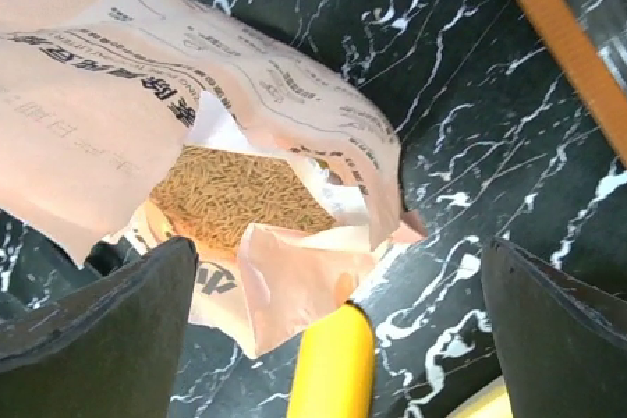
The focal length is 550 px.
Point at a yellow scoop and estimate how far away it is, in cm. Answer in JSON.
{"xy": [328, 415], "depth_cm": 38.0}
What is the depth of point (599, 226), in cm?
36.4
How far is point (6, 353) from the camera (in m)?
0.074
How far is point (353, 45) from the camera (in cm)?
37.3
